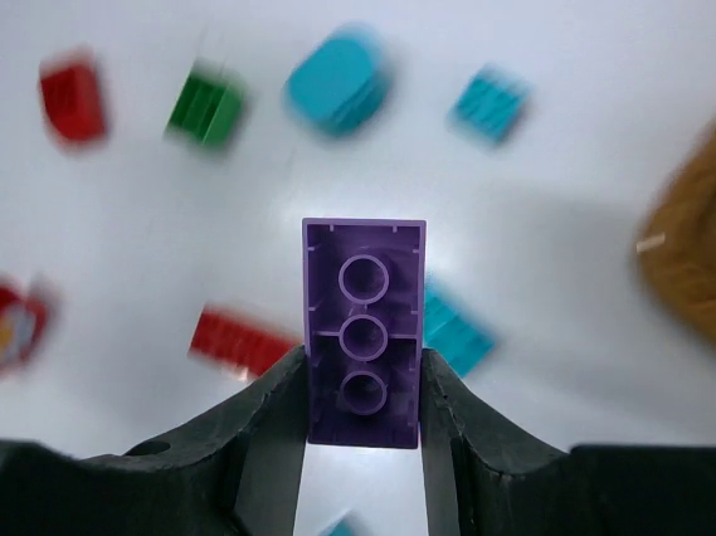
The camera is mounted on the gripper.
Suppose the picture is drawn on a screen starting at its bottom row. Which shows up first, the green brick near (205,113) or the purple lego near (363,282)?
The purple lego.
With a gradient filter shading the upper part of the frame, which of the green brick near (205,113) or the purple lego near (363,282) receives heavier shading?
The green brick.
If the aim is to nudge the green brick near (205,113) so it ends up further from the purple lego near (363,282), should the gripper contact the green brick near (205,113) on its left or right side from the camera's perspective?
Right.
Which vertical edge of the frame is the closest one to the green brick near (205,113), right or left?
Left.
